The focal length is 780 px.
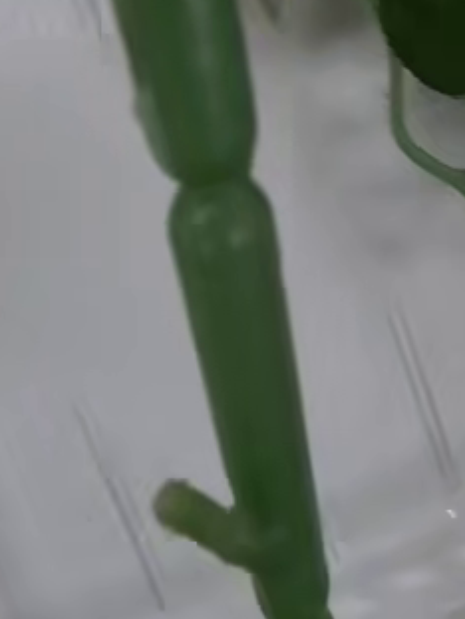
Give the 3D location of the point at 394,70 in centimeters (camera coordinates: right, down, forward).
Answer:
(5.4, -8.0, 25.5)

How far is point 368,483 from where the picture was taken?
27.1cm

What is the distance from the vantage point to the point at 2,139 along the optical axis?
24.8 centimetres

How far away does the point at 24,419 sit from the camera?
25.8 centimetres

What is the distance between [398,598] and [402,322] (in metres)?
0.098

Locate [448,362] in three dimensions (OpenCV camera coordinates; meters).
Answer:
(0.076, 0.018, 0.269)

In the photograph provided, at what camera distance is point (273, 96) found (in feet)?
0.834

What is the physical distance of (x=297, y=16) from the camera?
25.1 centimetres

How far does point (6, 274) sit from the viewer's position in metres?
0.253

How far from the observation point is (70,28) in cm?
24.6

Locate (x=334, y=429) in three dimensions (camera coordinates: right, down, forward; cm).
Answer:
(3.5, 4.1, 26.8)

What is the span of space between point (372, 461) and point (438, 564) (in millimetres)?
46

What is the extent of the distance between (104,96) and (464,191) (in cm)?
12.1

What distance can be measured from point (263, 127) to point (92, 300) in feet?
0.259

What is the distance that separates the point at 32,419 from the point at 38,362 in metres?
0.019

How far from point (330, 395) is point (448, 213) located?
0.245 feet

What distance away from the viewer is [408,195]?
0.856ft

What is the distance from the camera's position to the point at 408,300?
26.5cm
